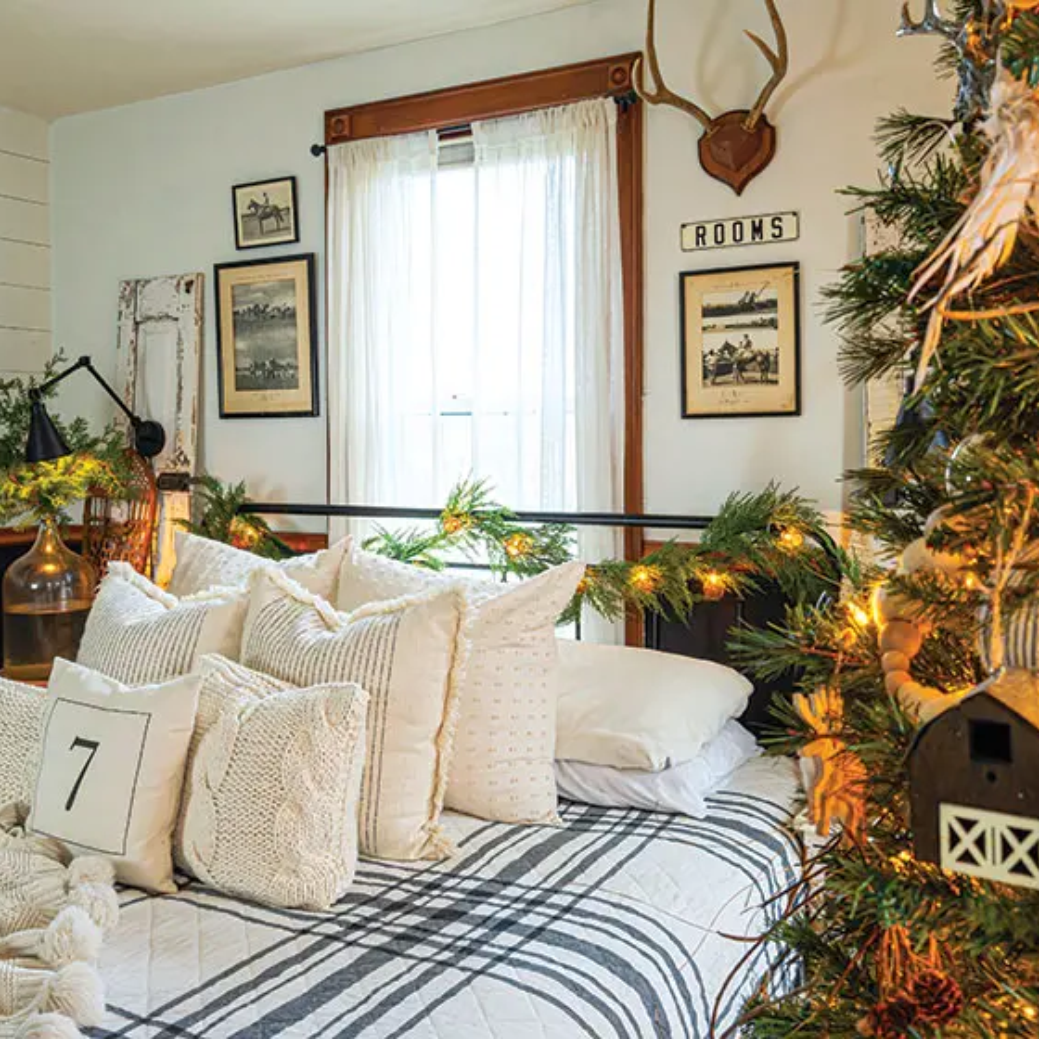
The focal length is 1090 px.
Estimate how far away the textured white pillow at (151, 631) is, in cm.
226.0
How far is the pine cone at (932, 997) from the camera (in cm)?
82.6
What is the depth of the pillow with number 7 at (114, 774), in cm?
185.4
